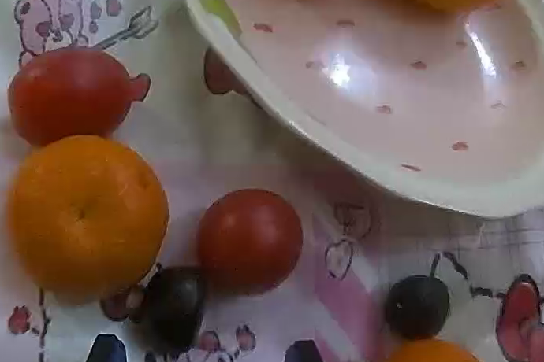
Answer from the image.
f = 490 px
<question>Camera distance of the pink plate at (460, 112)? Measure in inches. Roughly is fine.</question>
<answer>about 7 in</answer>
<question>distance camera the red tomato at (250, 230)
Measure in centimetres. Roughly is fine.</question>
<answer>about 14 cm</answer>
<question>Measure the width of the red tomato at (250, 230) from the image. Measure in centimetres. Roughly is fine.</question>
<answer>about 3 cm</answer>
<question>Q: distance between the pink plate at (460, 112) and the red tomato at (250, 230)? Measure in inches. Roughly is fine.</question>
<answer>about 5 in</answer>
